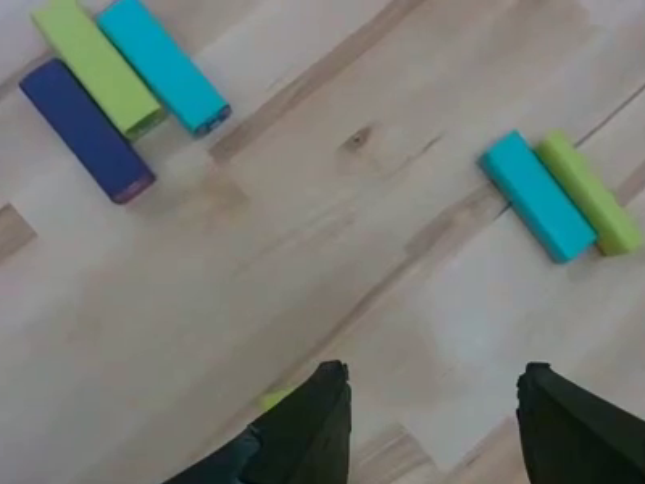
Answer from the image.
In the image, should the yellow-green block at <621, 239> move up or down to reach the cyan block at <510, 165>?
up
In the image, going from the yellow-green block at <621, 239> to the dark purple block at <102, 149>, is the direction up or down?
up
Is the dark purple block at <102, 149> located left or right of the gripper in the camera view?
left
To line up with the cyan block at <510, 165>, should the gripper head left or head right?
right
Would the yellow-green block at <621, 239> need to travel left to come in line with the gripper, which stays still?
yes
